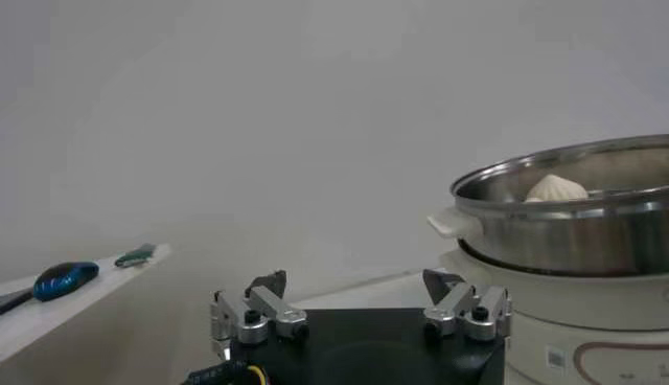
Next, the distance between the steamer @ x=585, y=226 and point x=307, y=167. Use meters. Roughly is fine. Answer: 0.49
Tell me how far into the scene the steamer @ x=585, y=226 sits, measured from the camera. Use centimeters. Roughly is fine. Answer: 29
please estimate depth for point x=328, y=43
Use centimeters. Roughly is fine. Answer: 65
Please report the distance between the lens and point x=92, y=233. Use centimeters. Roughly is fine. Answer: 69
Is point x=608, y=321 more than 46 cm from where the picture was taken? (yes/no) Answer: no
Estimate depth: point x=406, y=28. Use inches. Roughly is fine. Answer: 26
